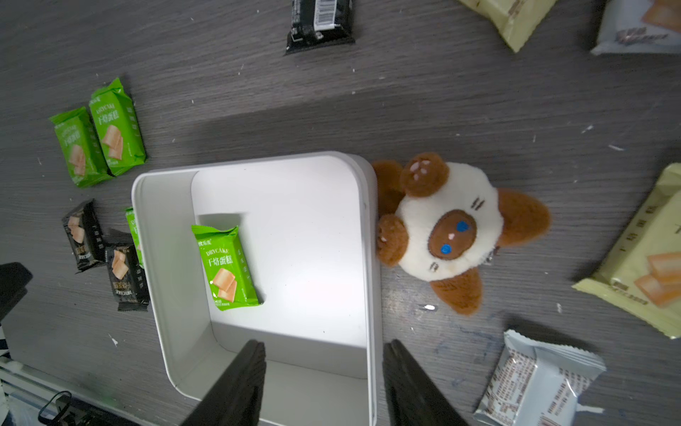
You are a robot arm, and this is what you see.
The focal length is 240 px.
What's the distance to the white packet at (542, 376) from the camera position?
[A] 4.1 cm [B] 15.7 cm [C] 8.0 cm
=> B
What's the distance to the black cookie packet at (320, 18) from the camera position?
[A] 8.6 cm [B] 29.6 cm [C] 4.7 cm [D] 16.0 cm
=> D
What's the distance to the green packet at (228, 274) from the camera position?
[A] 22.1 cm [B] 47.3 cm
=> A
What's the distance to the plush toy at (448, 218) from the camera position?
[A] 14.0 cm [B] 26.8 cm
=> A
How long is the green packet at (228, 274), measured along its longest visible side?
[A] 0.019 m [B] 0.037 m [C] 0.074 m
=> C
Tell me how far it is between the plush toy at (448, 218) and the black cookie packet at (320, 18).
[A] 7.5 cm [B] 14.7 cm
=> B
